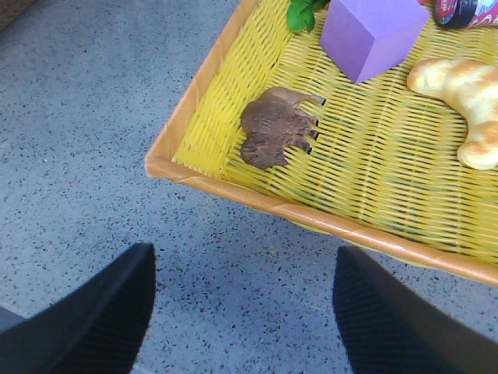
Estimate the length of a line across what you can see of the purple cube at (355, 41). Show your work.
True size ≈ 8.4 cm
Opposite edges: (320, 41), (415, 41)
Size in pixels = 415 - 320 = 95 px
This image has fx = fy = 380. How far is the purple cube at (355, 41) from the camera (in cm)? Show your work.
Depth = focal length × true size / size in pixels = 380 × 8.4 / 95 = 33.6 cm
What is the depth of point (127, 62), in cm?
37.0
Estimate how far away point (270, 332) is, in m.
0.255
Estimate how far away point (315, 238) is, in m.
0.287
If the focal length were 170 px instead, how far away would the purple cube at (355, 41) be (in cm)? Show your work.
Depth = focal length × true size / size in pixels = 170 × 8.4 / 95 = 15.0 cm
